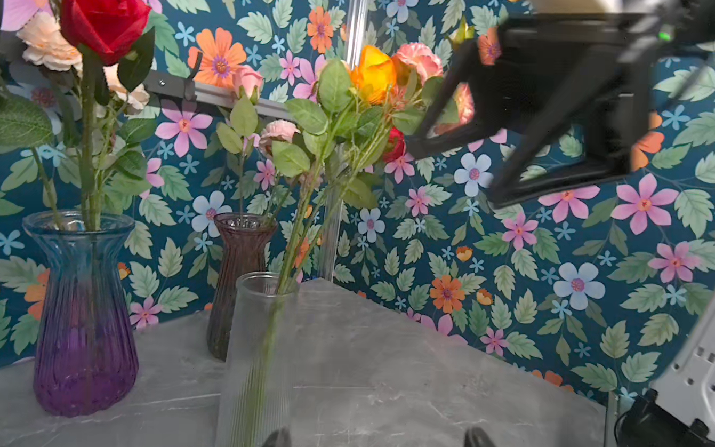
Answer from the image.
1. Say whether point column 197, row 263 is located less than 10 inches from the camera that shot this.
no
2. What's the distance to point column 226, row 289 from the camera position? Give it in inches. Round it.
about 23 inches
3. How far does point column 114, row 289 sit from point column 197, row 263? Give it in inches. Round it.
about 11 inches
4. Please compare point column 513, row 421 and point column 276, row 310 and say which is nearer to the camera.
point column 276, row 310
